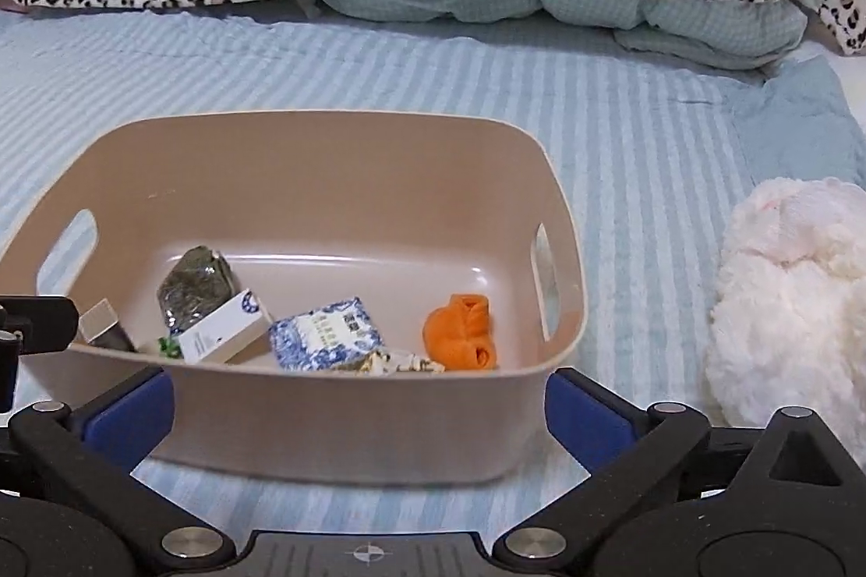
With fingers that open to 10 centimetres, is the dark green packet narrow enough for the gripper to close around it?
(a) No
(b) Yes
(b) Yes
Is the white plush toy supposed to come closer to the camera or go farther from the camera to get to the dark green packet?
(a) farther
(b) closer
(a) farther
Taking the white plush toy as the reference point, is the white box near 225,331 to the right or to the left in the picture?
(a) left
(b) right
(a) left
